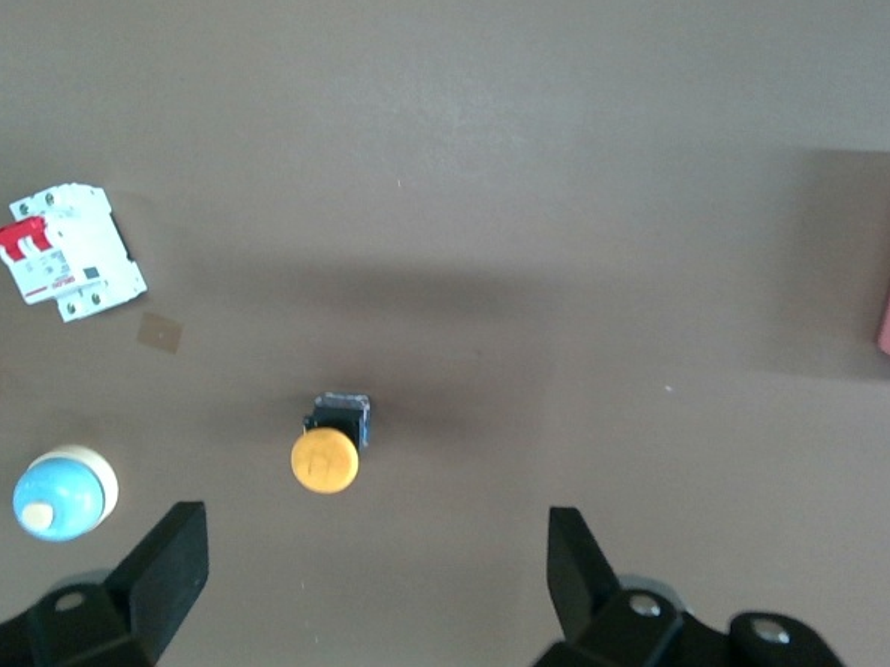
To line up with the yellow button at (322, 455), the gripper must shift left.
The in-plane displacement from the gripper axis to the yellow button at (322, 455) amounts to 4.5 cm left and 4.4 cm down.
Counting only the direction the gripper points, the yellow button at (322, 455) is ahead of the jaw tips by 16.7 cm.
